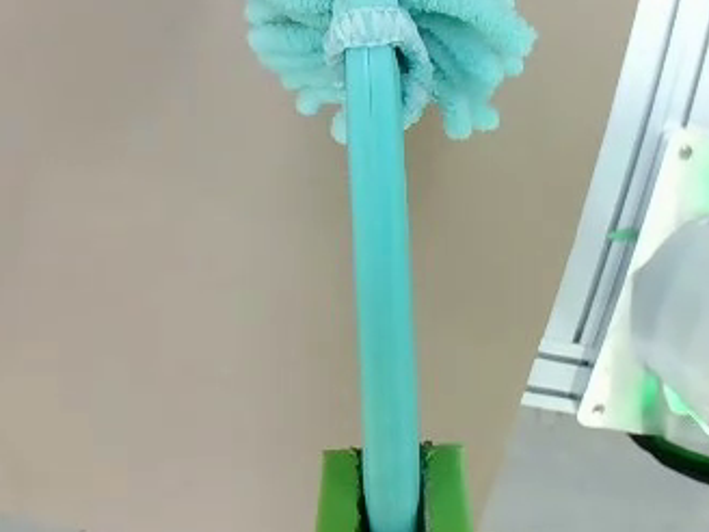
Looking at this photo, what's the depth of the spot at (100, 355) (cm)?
43 centimetres
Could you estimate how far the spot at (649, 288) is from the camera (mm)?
549 millimetres
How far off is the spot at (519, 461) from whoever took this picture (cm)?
149 centimetres
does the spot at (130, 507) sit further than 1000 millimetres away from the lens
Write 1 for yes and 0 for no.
0
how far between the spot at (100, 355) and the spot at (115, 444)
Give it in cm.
6 centimetres
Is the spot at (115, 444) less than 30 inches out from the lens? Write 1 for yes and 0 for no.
1
